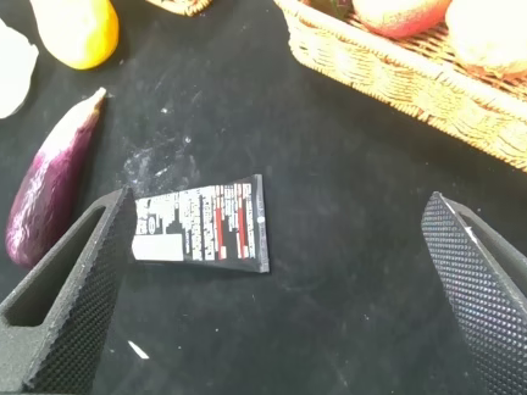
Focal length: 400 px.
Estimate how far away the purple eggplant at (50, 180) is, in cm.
35.8
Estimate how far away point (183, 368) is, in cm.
30.5
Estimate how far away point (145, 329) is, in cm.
32.0
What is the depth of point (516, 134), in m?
0.227
